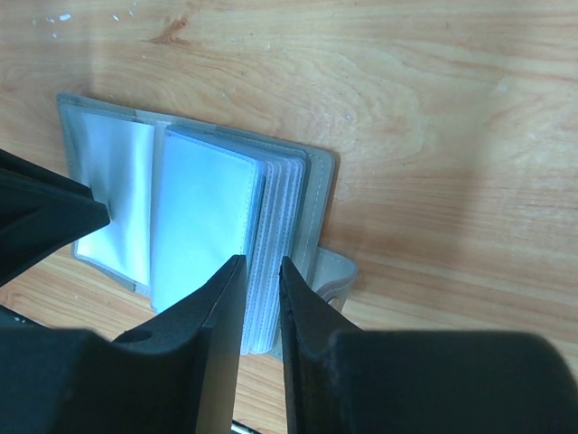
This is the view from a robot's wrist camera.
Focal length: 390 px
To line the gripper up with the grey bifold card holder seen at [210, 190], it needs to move 0.02 m left.
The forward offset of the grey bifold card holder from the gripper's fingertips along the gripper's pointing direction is 0.03 m.
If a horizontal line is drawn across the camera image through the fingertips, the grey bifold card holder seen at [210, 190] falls above it.
